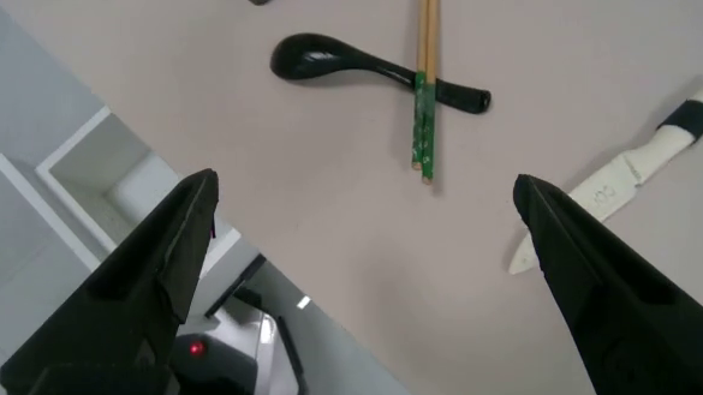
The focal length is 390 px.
From the viewpoint, pixel (x=7, y=47) is farther than pixel (x=671, y=46) by approximately 88.1 centimetres.
The camera depth at pixel (x=669, y=228) is 31.2 centimetres.
Comparing pixel (x=570, y=63) with pixel (x=381, y=225), the nearer to the camera is pixel (x=381, y=225).
Looking through the camera, pixel (x=489, y=112) is about 33.3 centimetres away.
Seen from the camera, pixel (x=379, y=43) lies at a depth of 34.8 centimetres.
A straight line from pixel (x=570, y=63) to pixel (x=379, y=43) would be 17.2 centimetres long.
